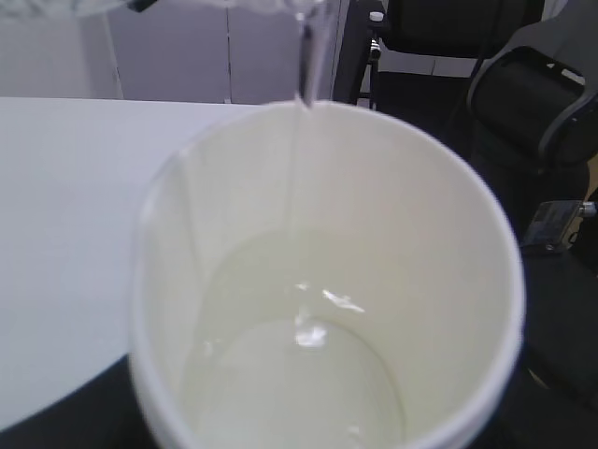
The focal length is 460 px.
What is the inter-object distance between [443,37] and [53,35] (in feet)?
3.77

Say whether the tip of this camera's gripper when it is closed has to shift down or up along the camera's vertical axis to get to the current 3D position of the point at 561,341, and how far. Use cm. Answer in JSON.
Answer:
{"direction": "down", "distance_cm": 7.6}

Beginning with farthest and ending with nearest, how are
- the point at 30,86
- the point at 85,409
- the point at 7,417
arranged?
the point at 30,86
the point at 7,417
the point at 85,409

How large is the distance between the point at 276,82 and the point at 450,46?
0.66m

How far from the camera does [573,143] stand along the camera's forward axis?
1.115 ft

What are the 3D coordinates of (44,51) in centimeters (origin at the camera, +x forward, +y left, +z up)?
(116.0, 63.7, 39.3)

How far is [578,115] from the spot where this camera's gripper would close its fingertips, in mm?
296

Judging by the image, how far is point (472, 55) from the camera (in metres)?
1.57

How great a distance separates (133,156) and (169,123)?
0.281 feet

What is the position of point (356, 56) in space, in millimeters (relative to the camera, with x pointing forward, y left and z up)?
(1235, -153, 409)

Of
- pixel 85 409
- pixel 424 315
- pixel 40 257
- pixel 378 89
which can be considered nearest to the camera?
pixel 85 409

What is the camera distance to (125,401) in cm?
7.3

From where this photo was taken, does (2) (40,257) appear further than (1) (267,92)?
No

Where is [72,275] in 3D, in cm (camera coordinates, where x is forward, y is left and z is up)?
(40.1, 19.6, -5.7)

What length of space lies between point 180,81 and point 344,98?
72.1 cm

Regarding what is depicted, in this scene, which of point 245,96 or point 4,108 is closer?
point 4,108

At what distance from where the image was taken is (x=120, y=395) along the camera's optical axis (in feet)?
0.25

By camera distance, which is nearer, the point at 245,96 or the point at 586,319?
the point at 586,319

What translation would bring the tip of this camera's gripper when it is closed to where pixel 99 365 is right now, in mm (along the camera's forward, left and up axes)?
(216, 147, -81)

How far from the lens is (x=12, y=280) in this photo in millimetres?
393

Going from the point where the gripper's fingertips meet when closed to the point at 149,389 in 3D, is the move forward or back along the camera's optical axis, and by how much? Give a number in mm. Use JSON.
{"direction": "back", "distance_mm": 44}

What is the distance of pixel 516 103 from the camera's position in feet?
1.19

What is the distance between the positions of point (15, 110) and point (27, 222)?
246mm

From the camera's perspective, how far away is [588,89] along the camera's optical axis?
319mm

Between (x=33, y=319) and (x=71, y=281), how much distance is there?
0.04 m

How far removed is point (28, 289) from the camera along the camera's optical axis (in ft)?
1.27

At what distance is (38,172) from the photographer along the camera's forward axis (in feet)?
1.69
